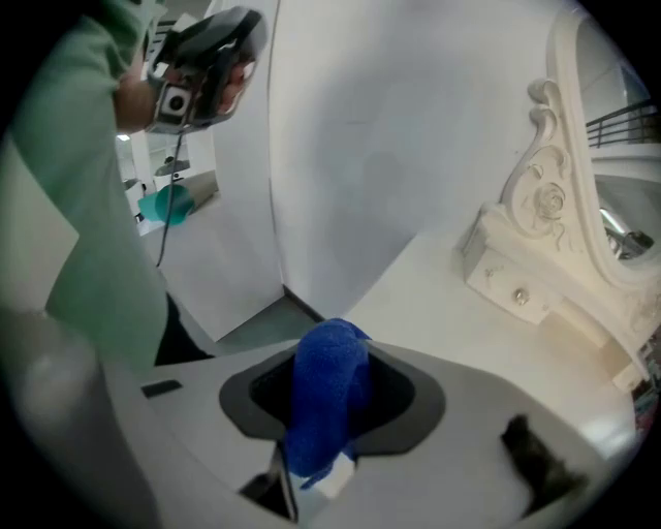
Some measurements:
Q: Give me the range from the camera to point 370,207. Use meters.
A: around 0.437 meters
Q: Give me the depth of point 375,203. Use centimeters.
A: around 42.2 centimeters
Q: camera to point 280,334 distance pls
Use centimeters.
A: around 87.5 centimeters
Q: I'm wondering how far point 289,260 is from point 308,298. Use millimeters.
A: around 240 millimeters
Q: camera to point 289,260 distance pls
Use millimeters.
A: around 851 millimeters
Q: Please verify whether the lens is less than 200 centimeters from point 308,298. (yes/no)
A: yes
